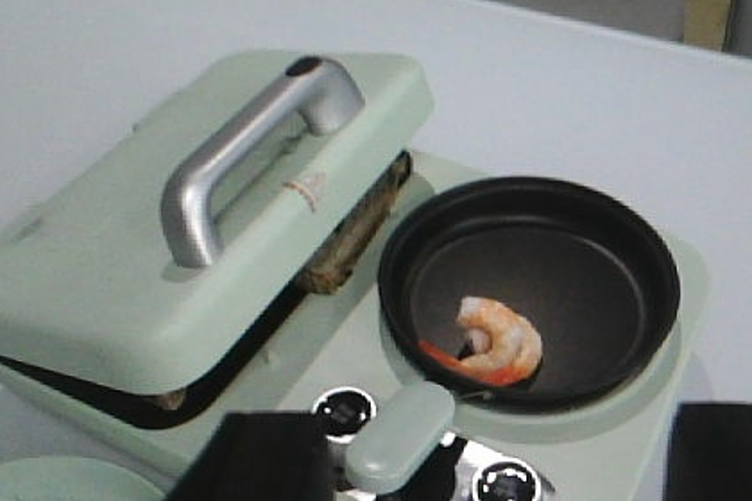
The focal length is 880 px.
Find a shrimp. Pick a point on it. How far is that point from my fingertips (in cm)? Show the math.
Where the fingertips would meet: pixel (501, 473), depth ~ 11.7 cm
Shrimp: pixel (505, 342), depth ~ 45.2 cm
Forward = object depth - fingertip depth = 45.2 - 11.7 = 33.5 cm
Right of the fingertips ~ 1.1 cm
Down from the fingertips ~ 2.5 cm
Distance = sqrt(forward**2 + right**2 + down**2) = sqrt(33.5**2 + 1.1**2 + 2.5**2) = 33.6 cm
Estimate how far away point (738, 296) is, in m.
0.58
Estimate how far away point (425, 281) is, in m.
0.50
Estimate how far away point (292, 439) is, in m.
0.11
